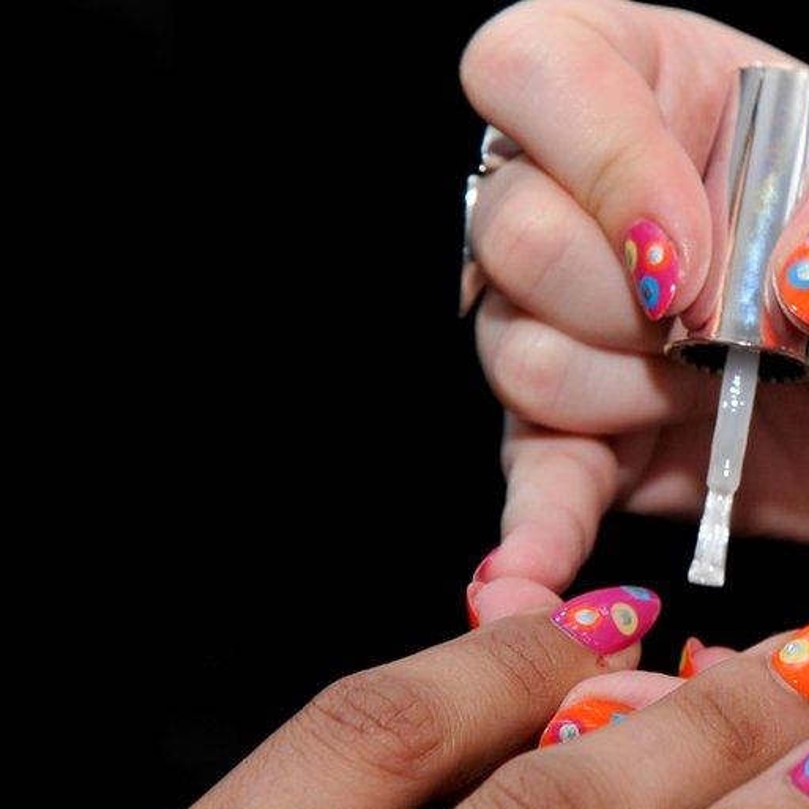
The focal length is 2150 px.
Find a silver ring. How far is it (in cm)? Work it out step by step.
Position in the image: (486, 166)
Edge pixels: (459, 316), (495, 130)
Size in pixels = sqrt((495 - 459)**2 + (316 - 130)**2) = 189 px
True size ~ 2.6 cm
Distance from the camera = focal length * true size / size in pixels = 2150 * 2.6 / 189 = 29.6 cm
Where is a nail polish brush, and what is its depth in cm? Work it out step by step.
Position in the image: (737, 287)
Edge pixels: (704, 581), (784, 70)
Size in pixels = sqrt((784 - 704)**2 + (581 - 70)**2) = 517 px
True size ~ 6.1 cm
Distance from the camera = focal length * true size / size in pixels = 2150 * 6.1 / 517 = 25.4 cm
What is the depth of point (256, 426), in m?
0.347
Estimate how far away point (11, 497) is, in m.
0.331
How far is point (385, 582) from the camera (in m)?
0.345
